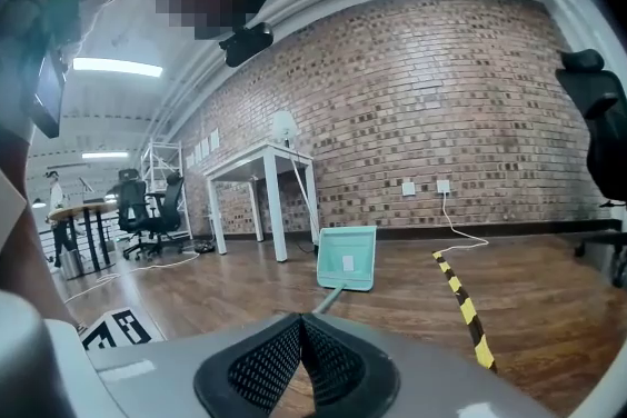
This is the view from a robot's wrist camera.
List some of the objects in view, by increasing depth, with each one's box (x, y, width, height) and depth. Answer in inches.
1. white wall socket: [437, 179, 13, 16]; 37.7 in
2. white table: [206, 141, 113, 120]; 38.2 in
3. white wall socket: [401, 182, 15, 14]; 42.9 in
4. black office chair: [143, 172, 45, 83]; 68.7 in

